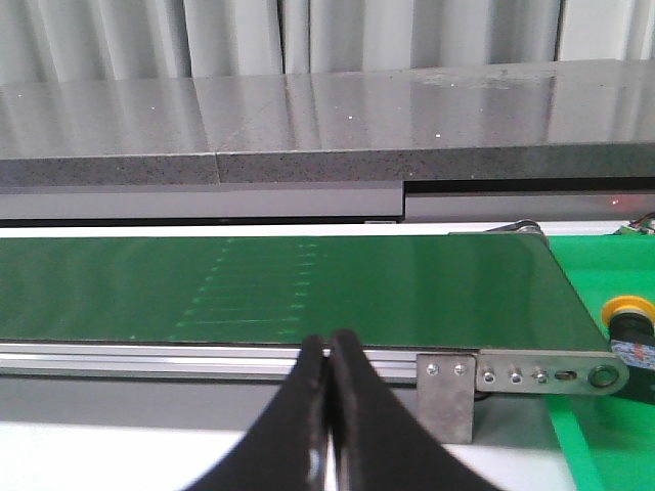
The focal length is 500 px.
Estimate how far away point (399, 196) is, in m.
0.614
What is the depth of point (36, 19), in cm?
120.7
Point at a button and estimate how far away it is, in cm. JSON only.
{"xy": [629, 325], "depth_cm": 36.5}
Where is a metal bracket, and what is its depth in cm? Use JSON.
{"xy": [450, 393], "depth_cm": 30.4}
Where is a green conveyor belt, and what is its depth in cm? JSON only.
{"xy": [277, 287], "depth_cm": 37.1}
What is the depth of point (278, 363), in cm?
31.4
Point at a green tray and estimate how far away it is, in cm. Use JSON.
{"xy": [604, 441], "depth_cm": 31.4}
